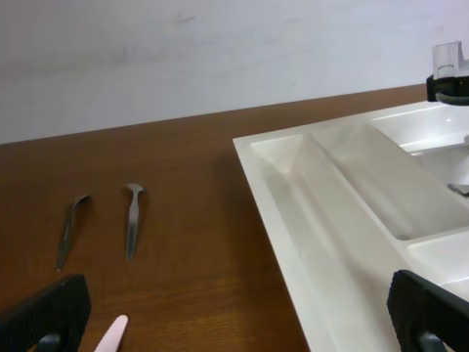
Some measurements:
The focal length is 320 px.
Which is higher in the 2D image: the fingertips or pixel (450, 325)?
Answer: the fingertips
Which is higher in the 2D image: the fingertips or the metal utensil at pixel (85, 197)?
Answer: the metal utensil at pixel (85, 197)
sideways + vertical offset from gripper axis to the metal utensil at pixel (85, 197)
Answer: 210 mm left / 139 mm down
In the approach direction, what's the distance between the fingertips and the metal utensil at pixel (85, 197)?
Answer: 298 mm
